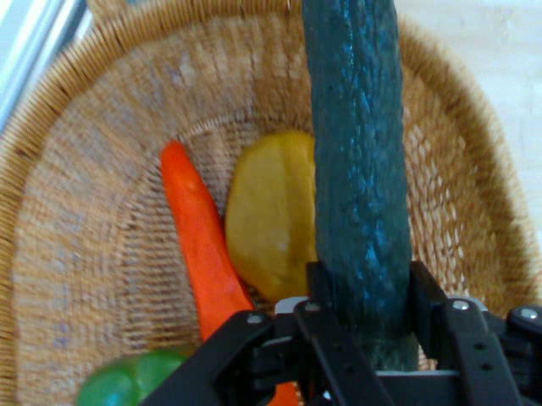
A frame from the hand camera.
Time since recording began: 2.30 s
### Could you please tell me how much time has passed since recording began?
2.30 s

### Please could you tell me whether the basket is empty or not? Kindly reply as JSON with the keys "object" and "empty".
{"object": "basket", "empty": false}

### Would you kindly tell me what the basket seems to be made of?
The basket seems to be made of woven wicker or a similar natural fibre.

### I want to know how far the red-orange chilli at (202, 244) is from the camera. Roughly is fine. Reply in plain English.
28 cm.

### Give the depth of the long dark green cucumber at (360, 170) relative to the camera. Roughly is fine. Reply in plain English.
Roughly 16 cm.

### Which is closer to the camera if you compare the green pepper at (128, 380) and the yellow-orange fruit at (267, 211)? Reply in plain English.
The green pepper, by the look of it.

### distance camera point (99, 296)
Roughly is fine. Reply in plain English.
31 cm.

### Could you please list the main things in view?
Basket, cucumber, orange carrot-like item, yellow item, green item, black gripper

